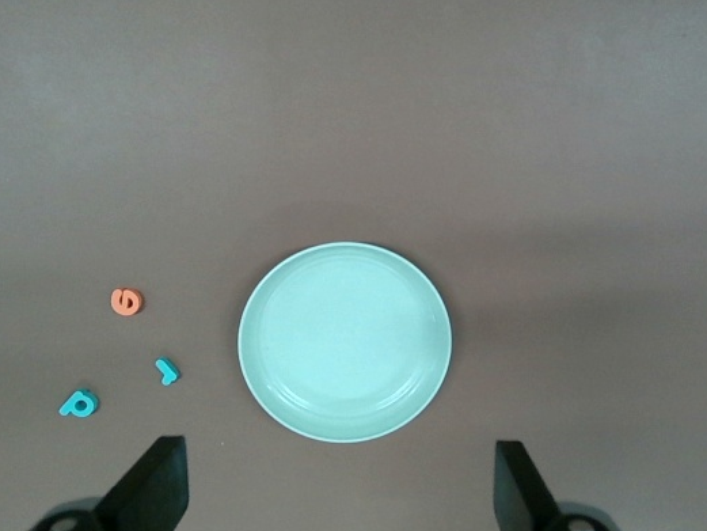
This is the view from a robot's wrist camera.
**Has the spot at 120,408 got more than 10 inches of space between it and the camera? True or false?**
true

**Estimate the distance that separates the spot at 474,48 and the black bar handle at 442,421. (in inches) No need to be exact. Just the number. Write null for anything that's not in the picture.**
null

**Give the pixel coordinates of a green plate. Write null for anything that's not in the picture.**
346,341

**Give the depth of the spot at 456,145 relative to the camera. (in inches) No need to be exact. Just the number.**
19

